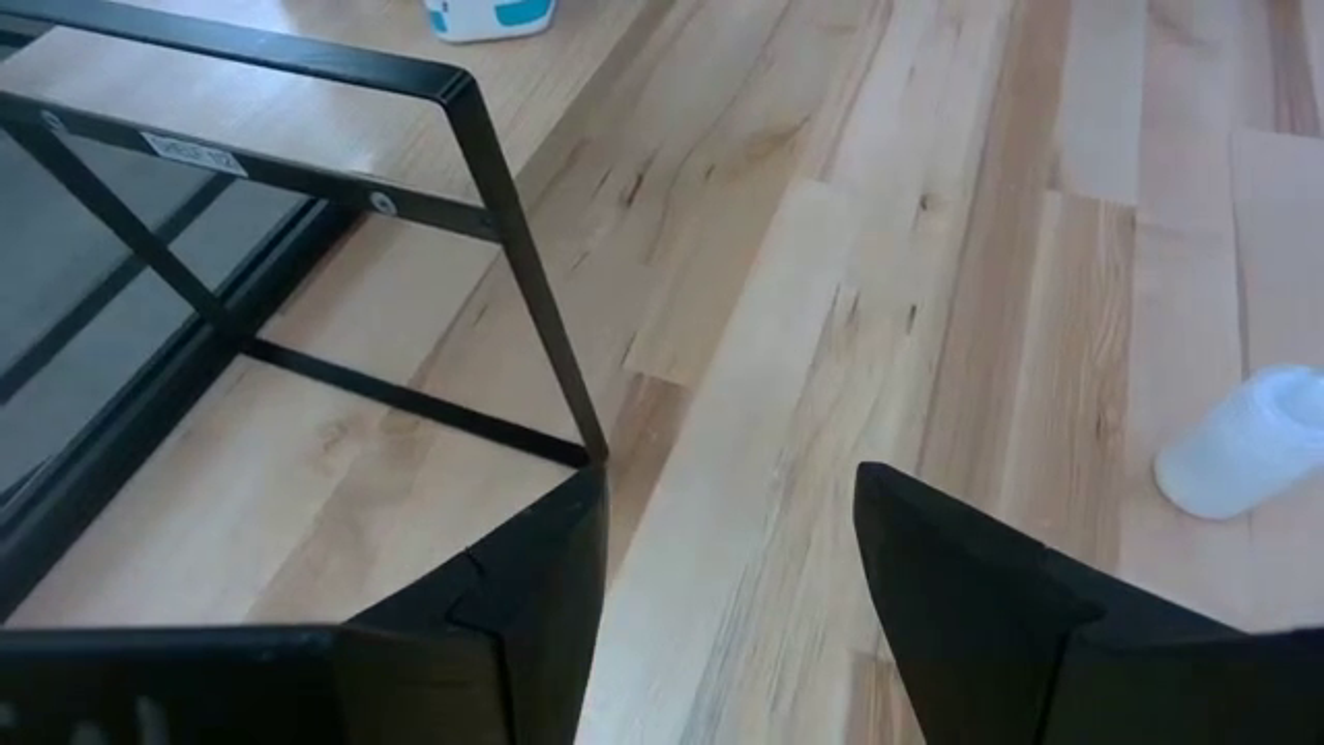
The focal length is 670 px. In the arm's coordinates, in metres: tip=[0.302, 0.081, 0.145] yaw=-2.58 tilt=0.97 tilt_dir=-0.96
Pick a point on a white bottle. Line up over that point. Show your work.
White bottle: pixel (1252, 448)
Where the gripper would land: (726, 691)
Offset right in the image ≈ 0.176 m
Offset up in the image ≈ 0.063 m
Image right, in the arm's axes = (cos(yaw), sin(yaw)) = (cos(-2.58), sin(-2.58)) = (-0.846, -0.533)
Image up, in the arm's axes = (-sin(yaw), cos(yaw)) = (0.533, -0.846)
Move = offset right × image right + offset up × image up = 0.176 × (-0.846, -0.533) + 0.063 × (0.533, -0.846) = (-0.115, -0.147) m
Target = tip + move = (0.302, 0.081) + (-0.115, -0.147) = (0.187, -0.066) m
Length of the move = √((-0.115)² + (-0.147)²) = 0.187 m
Lined up before moving (within 0.02 m)? 0.187 ≥ 0.02, so no
